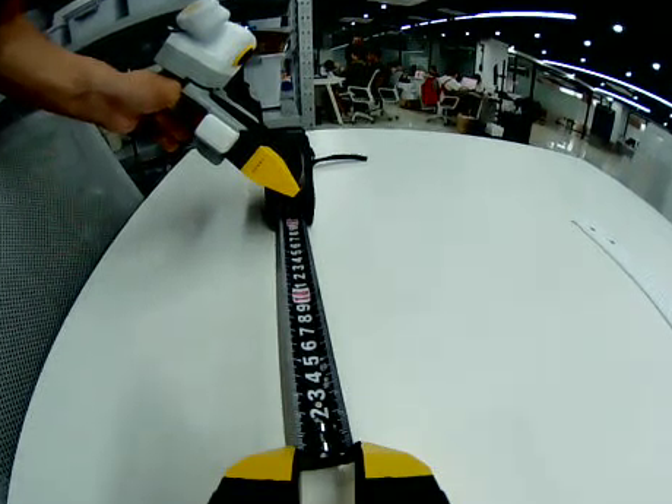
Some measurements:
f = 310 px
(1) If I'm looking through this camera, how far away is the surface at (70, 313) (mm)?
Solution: around 194 millimeters
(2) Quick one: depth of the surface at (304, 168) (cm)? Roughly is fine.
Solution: around 26 centimeters
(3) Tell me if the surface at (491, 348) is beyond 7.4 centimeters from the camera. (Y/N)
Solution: Y
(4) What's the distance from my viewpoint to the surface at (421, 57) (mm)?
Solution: around 4885 millimeters
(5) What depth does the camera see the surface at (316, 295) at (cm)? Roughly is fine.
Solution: around 19 centimeters
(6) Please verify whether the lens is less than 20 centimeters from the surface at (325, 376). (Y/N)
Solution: Y
